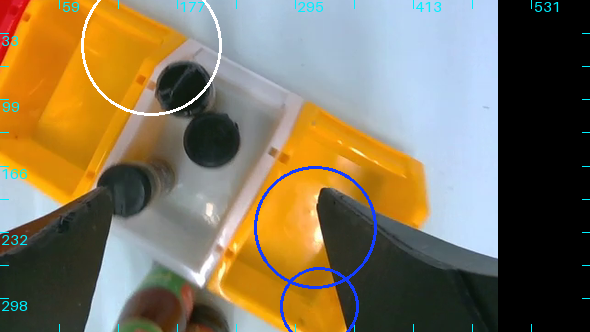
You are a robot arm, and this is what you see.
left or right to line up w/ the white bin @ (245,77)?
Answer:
Right
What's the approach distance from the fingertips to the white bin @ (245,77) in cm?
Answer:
18 cm
